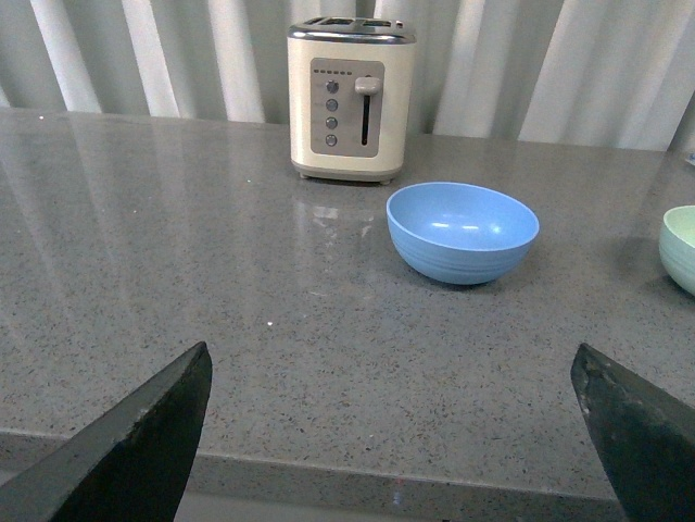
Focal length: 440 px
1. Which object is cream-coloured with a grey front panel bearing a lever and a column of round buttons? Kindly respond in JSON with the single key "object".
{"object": "toaster"}
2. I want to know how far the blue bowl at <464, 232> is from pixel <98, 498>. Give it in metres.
about 0.423 meters
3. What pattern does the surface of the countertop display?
The countertop displays a fine speckled pattern.
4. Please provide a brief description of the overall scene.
A cream toaster stands at the back of a grey speckled countertop, in front of a pale curtain. A blue bowl sits in front of it, and a pale green bowl is partly visible at the right edge. Two dark gripper fingers extend into the lower part of the view.
